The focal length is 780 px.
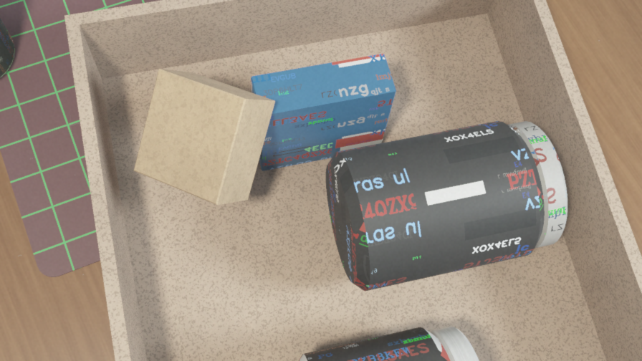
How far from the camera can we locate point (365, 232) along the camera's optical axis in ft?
1.415

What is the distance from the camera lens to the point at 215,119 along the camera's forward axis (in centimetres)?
42.5

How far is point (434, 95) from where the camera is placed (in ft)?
1.821

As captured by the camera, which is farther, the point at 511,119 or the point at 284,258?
the point at 511,119

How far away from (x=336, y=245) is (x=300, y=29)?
0.152m

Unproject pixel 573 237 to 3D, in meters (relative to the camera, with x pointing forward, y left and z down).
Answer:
(0.512, -0.166, 0.037)

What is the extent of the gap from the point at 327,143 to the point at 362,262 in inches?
3.93

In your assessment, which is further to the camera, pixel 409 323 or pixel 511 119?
pixel 511 119

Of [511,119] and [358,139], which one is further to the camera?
[511,119]

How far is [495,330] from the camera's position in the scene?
0.502 meters

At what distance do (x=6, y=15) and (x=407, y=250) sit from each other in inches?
13.18

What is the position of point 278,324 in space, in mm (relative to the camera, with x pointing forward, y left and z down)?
(492, 27, 91)

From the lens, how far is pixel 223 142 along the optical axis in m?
0.424

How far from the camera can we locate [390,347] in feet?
1.389

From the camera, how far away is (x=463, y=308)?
505 mm

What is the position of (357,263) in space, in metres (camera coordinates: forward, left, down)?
(0.443, -0.021, 0.047)

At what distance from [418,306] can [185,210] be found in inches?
6.46

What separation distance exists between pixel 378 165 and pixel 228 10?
0.473 ft

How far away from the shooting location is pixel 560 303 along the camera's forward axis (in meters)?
0.511

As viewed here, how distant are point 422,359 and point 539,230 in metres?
0.107

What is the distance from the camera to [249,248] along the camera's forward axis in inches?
19.97
